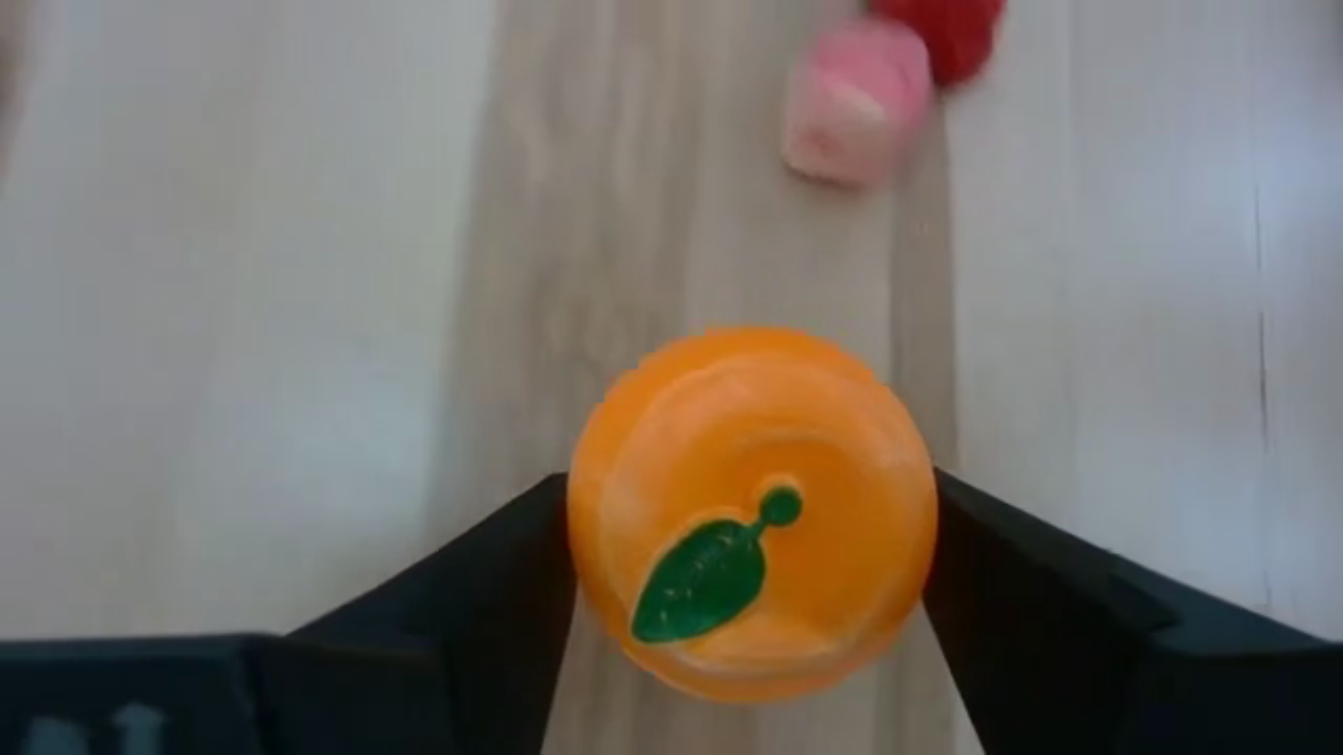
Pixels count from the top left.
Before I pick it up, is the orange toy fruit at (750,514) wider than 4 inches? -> no
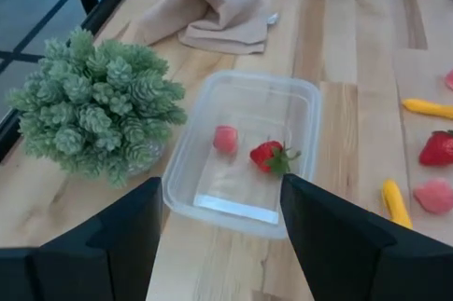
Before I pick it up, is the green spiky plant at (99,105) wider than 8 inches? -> no
